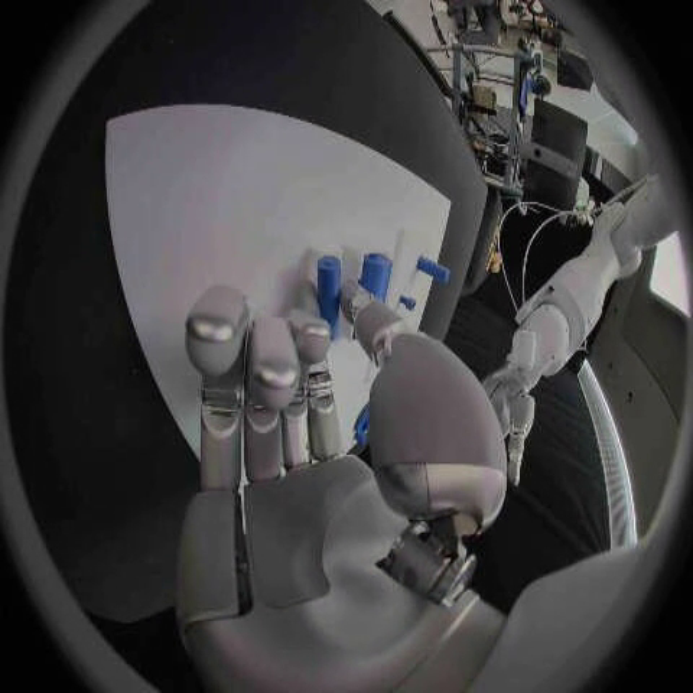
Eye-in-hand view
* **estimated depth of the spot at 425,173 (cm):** 18.1
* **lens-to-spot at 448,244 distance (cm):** 32.3
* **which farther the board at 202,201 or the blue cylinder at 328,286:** blue cylinder
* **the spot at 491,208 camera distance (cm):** 90.6
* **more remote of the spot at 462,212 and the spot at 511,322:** spot at 511,322
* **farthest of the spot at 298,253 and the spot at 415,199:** spot at 415,199
